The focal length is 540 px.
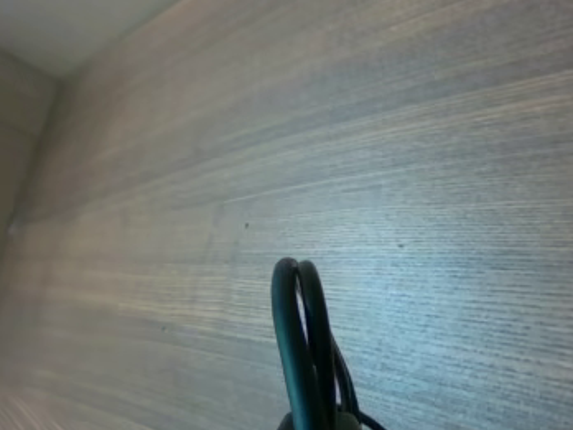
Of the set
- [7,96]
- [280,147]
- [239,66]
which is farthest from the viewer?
[7,96]

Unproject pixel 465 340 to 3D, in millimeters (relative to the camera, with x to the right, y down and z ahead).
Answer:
(83, 58, 240)

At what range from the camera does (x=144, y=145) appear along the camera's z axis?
59.7 cm

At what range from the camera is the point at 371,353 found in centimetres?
27.9

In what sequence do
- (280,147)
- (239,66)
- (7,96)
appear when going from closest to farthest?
(280,147)
(239,66)
(7,96)

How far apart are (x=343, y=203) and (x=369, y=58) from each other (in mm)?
104

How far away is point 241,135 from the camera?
452 mm

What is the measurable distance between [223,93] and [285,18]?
0.288ft

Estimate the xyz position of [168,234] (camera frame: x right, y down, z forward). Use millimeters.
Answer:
(-105, 18, 489)

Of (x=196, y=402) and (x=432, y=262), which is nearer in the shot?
(x=432, y=262)

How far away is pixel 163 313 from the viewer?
44.7cm

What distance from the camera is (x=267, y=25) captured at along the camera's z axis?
48.1 centimetres

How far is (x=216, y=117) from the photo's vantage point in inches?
19.49

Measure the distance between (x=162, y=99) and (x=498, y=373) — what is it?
0.482 metres

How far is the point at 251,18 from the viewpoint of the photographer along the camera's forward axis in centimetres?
51.0

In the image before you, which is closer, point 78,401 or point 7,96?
point 78,401

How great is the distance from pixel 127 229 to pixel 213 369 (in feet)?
0.759

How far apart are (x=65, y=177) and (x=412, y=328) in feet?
2.093

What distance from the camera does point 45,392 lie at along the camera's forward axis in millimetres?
574

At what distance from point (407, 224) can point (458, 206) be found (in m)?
0.032

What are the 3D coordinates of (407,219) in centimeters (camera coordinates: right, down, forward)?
(6.7, 0.3, 29.1)

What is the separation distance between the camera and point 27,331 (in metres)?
0.680

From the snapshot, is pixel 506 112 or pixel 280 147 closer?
pixel 506 112
